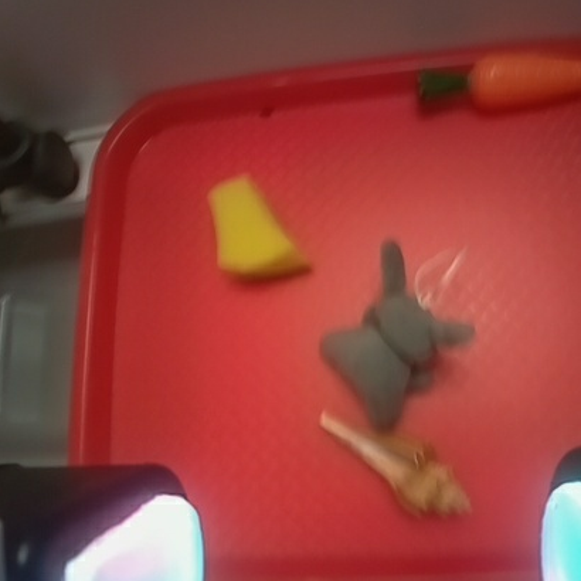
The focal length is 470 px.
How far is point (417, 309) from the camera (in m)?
0.226
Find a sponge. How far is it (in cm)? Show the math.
Pixel: (255, 248)
Edges: (212, 190), (272, 276)
Span in pixels = sqrt((272 - 212)^2 + (276 - 190)^2) = 105 px
Actual span ≈ 6.1 cm
Depth = focal length * actual span / span in pixels = 470 * 6.1 / 105 = 27.3 cm
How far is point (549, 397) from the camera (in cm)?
24.7
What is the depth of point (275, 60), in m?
0.288
